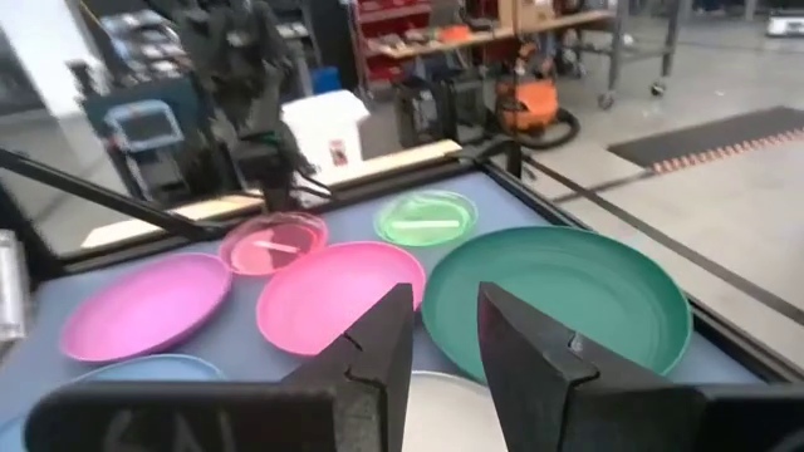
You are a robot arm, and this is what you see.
I need the approach-axis distance from the fingertips to the pink plate seen at [317, 296]. Measure in centimetres.
=> 33.6
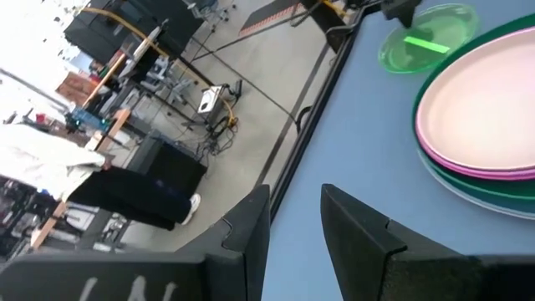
I need the approach-axis distance from the fingertips to the green plate seen at [513, 189]. Measure in centimetres.
=> 14.3
